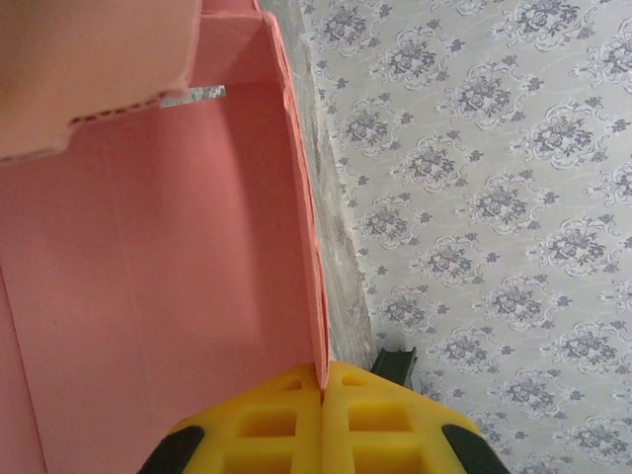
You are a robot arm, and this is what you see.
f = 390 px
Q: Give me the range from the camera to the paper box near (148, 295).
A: 5.2 inches
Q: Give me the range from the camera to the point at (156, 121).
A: 4.9 inches
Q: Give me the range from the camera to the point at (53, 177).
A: 5.1 inches
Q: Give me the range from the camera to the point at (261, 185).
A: 5.0 inches
